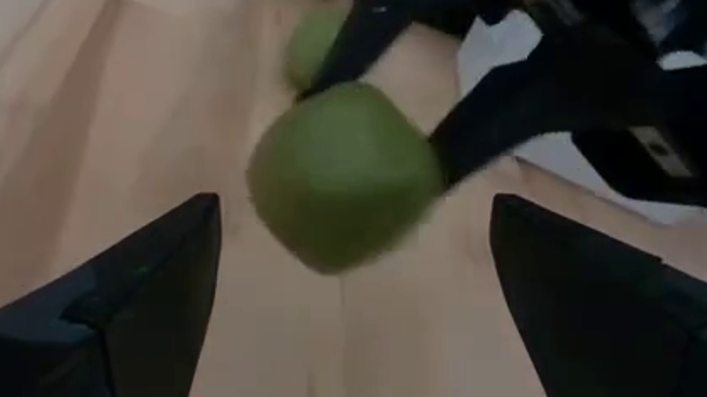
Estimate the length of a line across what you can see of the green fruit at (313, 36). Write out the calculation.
True size ≈ 4.8 cm
Edges: (290, 82), (327, 9)
Size in pixels = √((327 - 290)² + (82 - 9)²) = 82 px
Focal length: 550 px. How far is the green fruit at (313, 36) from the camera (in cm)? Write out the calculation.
Depth = focal length · true size / size in pixels = 550 · 4.8 / 82 = 32.2 cm
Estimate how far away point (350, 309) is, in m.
0.23
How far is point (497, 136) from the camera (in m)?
0.15
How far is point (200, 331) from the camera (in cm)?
9.3
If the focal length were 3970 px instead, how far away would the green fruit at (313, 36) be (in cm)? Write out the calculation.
Depth = focal length · true size / size in pixels = 3970 · 4.8 / 82 = 232.4 cm
